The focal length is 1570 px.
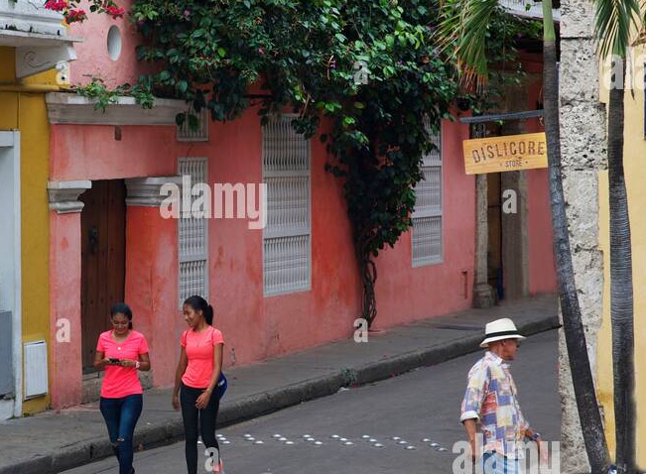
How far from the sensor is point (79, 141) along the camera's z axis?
54.7ft

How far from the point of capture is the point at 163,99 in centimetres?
1787

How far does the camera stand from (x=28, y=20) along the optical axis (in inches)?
583

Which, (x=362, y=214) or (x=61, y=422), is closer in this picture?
(x=61, y=422)

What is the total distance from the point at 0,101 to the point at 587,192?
6480 millimetres

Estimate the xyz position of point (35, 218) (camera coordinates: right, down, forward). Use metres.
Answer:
(-2.95, -0.19, 15.96)

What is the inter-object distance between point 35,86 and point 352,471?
5230mm

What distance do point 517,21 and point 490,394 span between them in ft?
42.2

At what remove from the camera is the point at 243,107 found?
18.2 meters

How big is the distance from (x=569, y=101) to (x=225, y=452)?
5.11m

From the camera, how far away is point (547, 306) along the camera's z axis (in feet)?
89.8

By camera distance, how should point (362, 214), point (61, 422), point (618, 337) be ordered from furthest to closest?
point (362, 214)
point (61, 422)
point (618, 337)

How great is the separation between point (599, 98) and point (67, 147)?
7.74 m

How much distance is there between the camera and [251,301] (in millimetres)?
20073

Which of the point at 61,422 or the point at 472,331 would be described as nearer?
the point at 61,422

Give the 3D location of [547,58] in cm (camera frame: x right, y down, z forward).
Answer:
(114, -92, 814)

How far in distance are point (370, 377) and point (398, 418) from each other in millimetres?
3115

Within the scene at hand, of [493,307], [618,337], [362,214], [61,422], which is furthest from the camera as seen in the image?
[493,307]

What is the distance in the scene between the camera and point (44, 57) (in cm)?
1555

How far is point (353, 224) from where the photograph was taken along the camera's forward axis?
2262 centimetres

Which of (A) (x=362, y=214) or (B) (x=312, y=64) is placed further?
(A) (x=362, y=214)

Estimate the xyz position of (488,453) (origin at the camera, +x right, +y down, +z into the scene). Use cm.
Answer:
(100, 131, 961)

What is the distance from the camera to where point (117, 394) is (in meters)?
12.5
